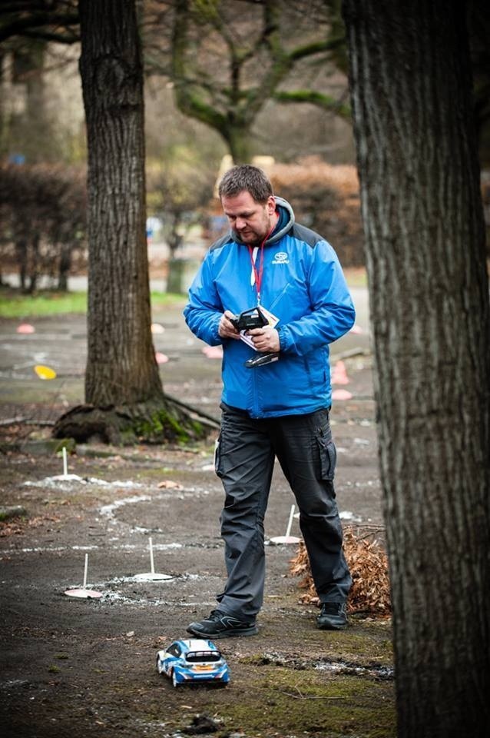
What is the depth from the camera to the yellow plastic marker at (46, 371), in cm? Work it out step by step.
Opposite edges: (34, 371), (56, 374)
Physical size parallel to the image plane ≈ 21.4 cm
Size in pixels = sqrt((56 - 34)^2 + (374 - 371)^2) = 22 px
Focal length ≈ 2240 px
Distance = focal length * physical size / size in pixels = 2240 * 21.4 / 22 = 2178.9 cm
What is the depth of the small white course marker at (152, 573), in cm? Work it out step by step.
Opposite edges: (150, 537), (150, 581)
Physical size parallel to the image plane ≈ 24.9 cm
Size in pixels = 581 - 537 = 44 px
Distance = focal length * physical size / size in pixels = 2240 * 24.9 / 44 = 1267.6 cm
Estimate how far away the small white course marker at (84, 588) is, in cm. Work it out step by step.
Opposite edges: (86, 553), (86, 599)
Physical size parallel to the image plane ≈ 24.2 cm
Size in pixels = 599 - 553 = 46 px
Distance = focal length * physical size / size in pixels = 2240 * 24.2 / 46 = 1178.4 cm
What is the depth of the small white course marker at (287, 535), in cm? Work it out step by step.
Opposite edges: (293, 504), (293, 544)
Physical size parallel to the image plane ≈ 26.3 cm
Size in pixels = 544 - 504 = 40 px
Distance = focal length * physical size / size in pixels = 2240 * 26.3 / 40 = 1472.8 cm
